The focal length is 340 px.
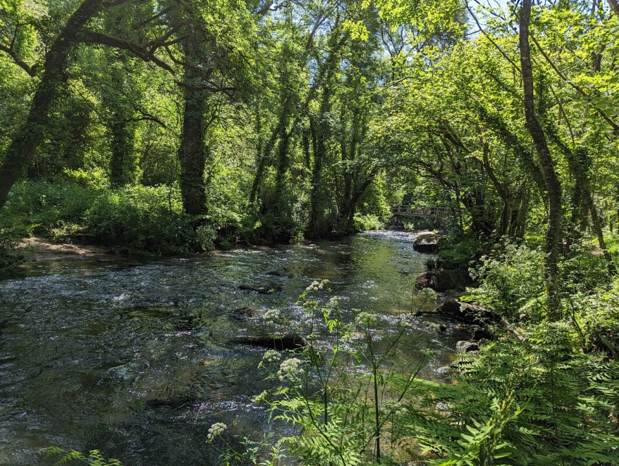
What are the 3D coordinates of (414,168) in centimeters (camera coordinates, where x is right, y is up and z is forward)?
(487, 300, 1584)

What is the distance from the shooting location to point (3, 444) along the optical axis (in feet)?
11.4

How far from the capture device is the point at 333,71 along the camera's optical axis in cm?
2281

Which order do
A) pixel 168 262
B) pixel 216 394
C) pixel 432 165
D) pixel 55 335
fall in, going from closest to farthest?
pixel 216 394, pixel 55 335, pixel 168 262, pixel 432 165

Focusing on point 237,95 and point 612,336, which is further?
point 237,95

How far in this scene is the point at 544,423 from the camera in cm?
302

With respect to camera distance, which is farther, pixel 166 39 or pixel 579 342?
pixel 166 39

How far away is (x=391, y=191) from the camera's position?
107 feet

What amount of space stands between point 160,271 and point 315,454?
407 inches

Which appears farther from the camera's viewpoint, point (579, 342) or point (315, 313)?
point (315, 313)

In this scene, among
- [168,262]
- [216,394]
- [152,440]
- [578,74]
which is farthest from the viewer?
[168,262]

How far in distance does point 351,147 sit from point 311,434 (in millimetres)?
25785

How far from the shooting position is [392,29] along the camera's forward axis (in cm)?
762

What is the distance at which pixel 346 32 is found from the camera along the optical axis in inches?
837

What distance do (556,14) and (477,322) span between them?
6798 millimetres

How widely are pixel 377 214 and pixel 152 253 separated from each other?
29606 millimetres

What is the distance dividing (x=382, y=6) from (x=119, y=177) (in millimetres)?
19609

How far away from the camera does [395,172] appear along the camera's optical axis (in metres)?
17.2

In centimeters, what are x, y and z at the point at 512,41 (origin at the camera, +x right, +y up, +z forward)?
(520, 492, 880)

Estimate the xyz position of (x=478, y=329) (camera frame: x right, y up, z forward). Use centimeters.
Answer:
(377, -217, 766)

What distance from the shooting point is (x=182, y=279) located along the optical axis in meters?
10.7

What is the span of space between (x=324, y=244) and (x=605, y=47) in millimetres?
17015

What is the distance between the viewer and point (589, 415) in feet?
8.91
